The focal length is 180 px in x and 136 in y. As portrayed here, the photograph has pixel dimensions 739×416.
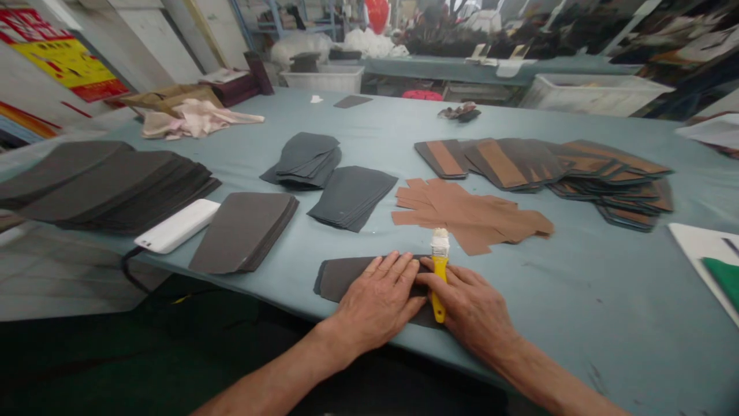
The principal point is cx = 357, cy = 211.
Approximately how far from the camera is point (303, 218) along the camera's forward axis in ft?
1.291

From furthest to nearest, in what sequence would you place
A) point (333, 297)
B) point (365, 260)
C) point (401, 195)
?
point (401, 195), point (365, 260), point (333, 297)

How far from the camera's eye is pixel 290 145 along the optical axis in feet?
1.638

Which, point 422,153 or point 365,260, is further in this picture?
point 422,153

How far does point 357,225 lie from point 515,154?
521mm

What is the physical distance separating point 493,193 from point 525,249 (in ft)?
0.611

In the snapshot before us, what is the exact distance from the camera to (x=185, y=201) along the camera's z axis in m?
0.413

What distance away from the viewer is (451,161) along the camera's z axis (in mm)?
526

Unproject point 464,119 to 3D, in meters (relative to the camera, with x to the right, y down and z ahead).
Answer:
(0.434, -0.495, 0.746)

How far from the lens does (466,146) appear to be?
1.843 feet

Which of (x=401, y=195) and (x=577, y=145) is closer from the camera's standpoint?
(x=401, y=195)

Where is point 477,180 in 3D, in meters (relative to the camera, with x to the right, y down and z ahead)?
(0.314, -0.107, 0.480)

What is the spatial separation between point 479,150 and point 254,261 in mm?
675

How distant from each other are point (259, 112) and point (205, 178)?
0.625 metres

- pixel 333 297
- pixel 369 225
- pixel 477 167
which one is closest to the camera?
pixel 333 297

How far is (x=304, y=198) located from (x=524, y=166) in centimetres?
57.7

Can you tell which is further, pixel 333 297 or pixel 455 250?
pixel 455 250

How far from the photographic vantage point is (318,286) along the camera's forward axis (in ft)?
0.968

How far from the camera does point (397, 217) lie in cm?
39.4

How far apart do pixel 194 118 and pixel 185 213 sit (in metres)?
0.578

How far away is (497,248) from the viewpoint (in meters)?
0.343

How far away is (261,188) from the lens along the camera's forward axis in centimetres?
44.9

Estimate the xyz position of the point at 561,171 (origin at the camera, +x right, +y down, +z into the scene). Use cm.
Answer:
(50.8, -13.0, 45.9)
